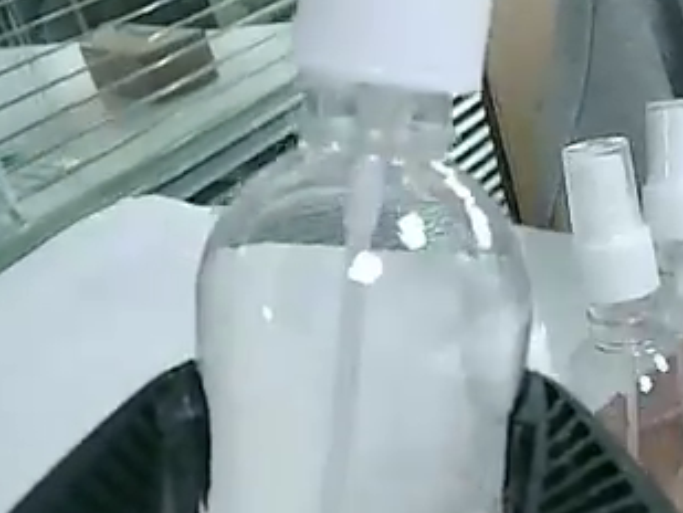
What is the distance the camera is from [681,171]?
0.284m

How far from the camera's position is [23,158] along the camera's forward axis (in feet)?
2.897

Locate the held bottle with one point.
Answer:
(354,403)

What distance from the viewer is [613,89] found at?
0.525m

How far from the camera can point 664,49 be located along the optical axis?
1.646 feet
